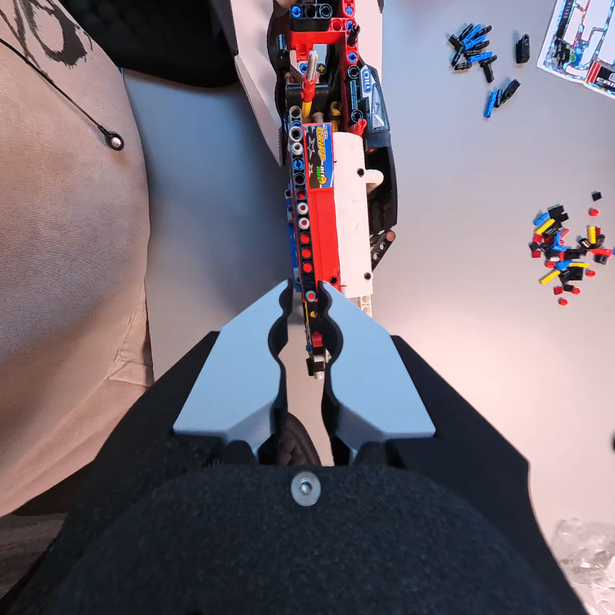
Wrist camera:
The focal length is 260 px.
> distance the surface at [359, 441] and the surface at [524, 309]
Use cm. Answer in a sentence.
The surface at [359, 441] and the surface at [524, 309] are 33.3 centimeters apart.
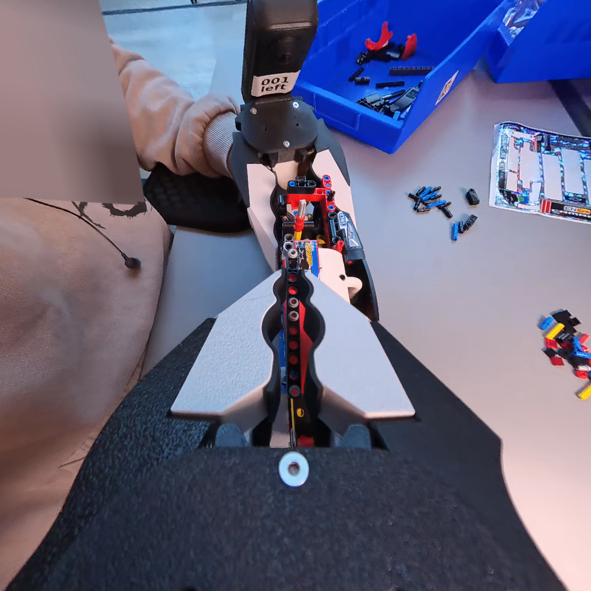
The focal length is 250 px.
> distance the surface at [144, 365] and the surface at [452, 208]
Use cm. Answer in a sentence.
The surface at [144, 365] and the surface at [452, 208] are 42.1 centimeters apart.
